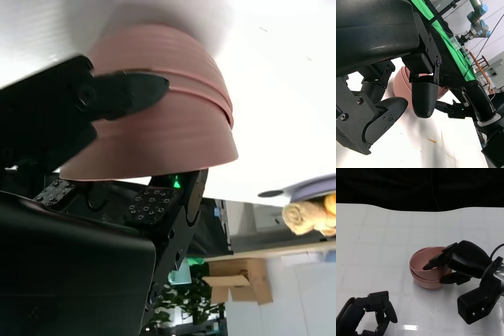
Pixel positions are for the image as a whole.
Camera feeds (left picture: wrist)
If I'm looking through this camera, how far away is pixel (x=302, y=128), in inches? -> approx. 13.9 inches
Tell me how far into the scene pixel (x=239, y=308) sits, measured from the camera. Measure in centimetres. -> approx. 210.1 centimetres
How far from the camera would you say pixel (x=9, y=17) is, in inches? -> approx. 6.7 inches
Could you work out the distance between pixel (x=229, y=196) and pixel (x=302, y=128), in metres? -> approx. 0.306 metres
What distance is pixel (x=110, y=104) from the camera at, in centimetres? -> approx. 9.1 centimetres
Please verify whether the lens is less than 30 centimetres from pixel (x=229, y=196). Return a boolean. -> false
